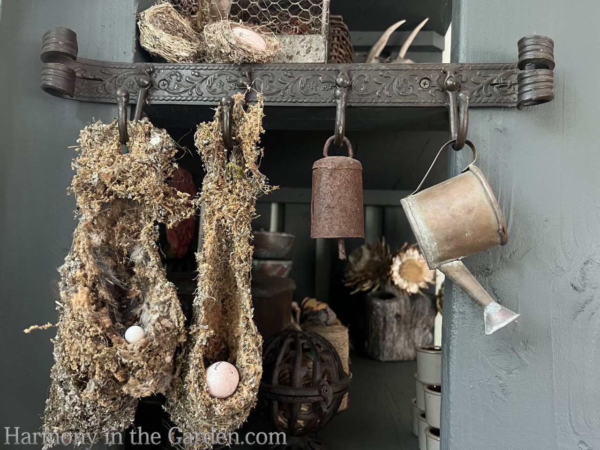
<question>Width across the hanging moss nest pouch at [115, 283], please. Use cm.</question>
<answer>It measures about 9.0 cm.</answer>
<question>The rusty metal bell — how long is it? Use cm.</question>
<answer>I'd put the rusty metal bell at 9.9 cm.</answer>
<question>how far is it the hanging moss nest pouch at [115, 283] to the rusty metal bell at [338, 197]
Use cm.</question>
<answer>About 19.4 cm, straight-line.</answer>
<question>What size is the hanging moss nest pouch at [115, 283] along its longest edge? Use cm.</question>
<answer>It's about 24.7 cm long.</answer>
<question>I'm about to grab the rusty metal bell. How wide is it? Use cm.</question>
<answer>About 4.0 cm.</answer>
